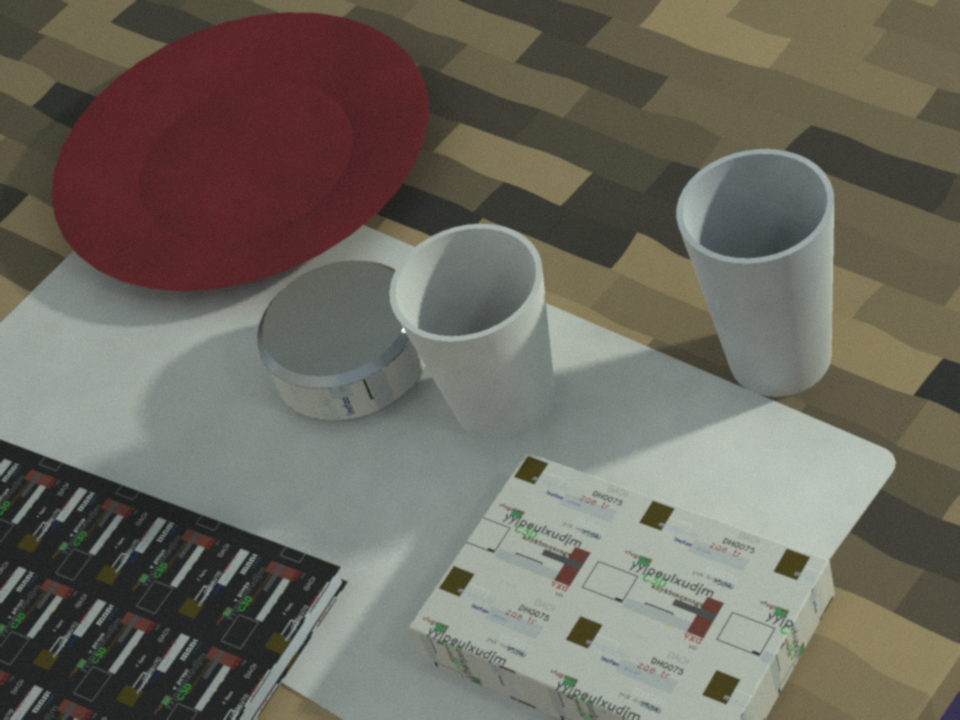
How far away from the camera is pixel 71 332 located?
1.117 meters

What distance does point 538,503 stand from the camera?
3.075 feet

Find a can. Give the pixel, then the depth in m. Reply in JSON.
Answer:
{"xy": [338, 343], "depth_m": 1.020}

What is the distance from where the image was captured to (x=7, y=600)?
98.8 centimetres

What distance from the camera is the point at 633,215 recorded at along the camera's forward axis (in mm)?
1083

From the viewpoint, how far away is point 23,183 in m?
1.209

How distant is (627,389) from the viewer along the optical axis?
100.6cm

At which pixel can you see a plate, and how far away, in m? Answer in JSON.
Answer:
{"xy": [240, 151], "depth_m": 1.177}

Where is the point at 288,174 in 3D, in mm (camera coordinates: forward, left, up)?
(1155, 108, 105)

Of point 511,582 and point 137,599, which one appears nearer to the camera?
point 511,582

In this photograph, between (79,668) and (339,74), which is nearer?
(79,668)

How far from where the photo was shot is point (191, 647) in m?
0.947

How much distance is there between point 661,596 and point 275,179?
15.25 inches

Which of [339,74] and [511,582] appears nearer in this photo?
[511,582]

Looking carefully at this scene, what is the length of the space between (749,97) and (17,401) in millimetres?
429

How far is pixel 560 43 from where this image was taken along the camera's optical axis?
1184 millimetres

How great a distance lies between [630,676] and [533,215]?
1.036 feet

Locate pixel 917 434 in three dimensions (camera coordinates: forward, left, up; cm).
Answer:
(95.2, -20.4, -3.5)

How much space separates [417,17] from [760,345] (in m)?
0.381
